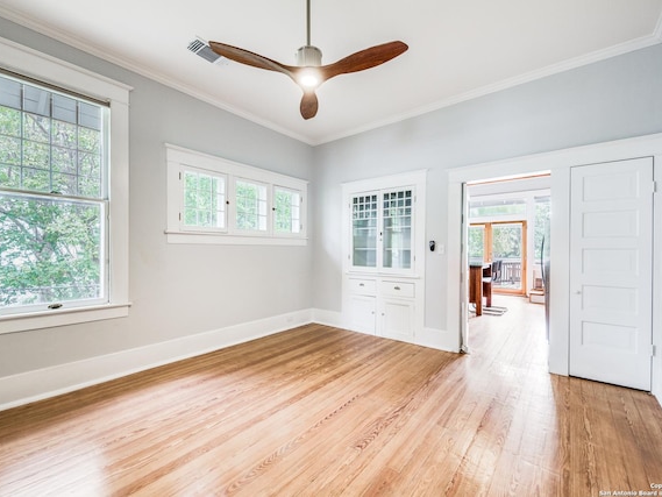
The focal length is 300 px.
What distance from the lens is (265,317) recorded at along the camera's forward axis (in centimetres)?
448

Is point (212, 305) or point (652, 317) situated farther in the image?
point (212, 305)

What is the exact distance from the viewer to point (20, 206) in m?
2.48

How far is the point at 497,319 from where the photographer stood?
5520 mm

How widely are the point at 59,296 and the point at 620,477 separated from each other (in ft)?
14.1

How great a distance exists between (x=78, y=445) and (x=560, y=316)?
4.24 m

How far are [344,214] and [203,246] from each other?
224cm

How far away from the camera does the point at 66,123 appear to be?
2.72m

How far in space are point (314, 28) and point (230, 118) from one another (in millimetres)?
1888

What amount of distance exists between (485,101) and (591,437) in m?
3.40

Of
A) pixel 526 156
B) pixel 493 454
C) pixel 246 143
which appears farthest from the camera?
pixel 246 143

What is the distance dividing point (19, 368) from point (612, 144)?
18.3ft

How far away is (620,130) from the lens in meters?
2.87

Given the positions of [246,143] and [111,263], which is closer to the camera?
[111,263]

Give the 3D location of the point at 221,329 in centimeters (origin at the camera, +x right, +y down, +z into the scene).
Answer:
(-142, 105, 388)

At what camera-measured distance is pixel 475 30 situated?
2.64 meters

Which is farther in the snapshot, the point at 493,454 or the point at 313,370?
the point at 313,370

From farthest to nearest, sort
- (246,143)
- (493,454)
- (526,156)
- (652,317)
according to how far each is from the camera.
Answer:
(246,143), (526,156), (652,317), (493,454)

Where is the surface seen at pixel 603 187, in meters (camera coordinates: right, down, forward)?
(2.61, -0.58, 2.93)

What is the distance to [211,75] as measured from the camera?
3300 millimetres

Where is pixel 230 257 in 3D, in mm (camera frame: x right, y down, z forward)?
(-1341, 124, 4017)

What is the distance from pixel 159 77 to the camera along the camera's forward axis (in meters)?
3.29

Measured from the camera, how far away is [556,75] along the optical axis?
3.18 metres
